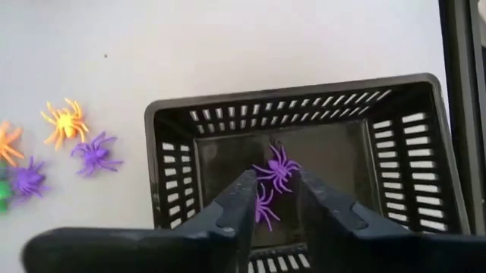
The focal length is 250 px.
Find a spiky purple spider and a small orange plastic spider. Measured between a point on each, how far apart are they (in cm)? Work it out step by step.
Spiky purple spider: pixel (26, 179), depth: about 16.6 cm
Small orange plastic spider: pixel (70, 124), depth: about 16.9 cm
Gap in the image plane: about 4.7 cm
Depth gap = 16.9 - 16.6 = 0.3 cm
Total distance = sqrt(gap in the image plane^2 + depth gap^2) = sqrt(4.7^2 + 0.3^2) = 4.7 cm
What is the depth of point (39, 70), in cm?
17.3
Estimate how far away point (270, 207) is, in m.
0.173
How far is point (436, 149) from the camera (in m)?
0.135
